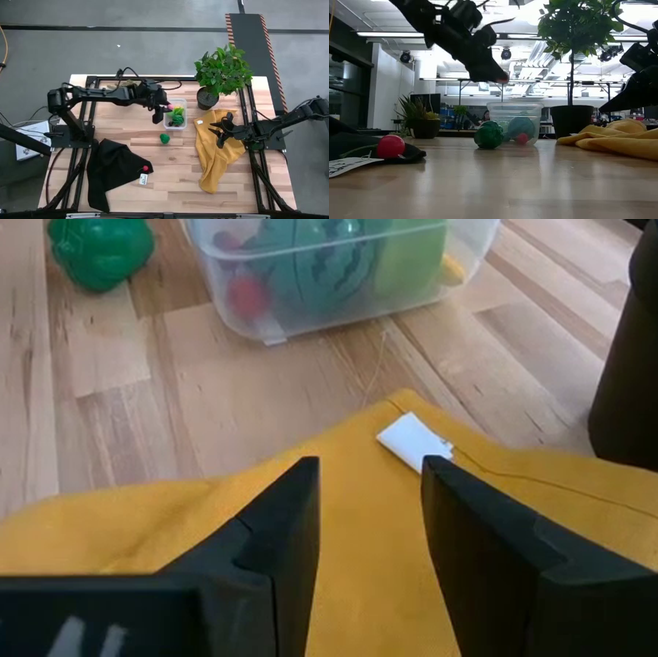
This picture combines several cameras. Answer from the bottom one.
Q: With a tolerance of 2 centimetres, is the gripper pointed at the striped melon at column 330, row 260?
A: No.
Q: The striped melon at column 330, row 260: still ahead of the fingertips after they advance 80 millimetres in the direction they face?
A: Yes.
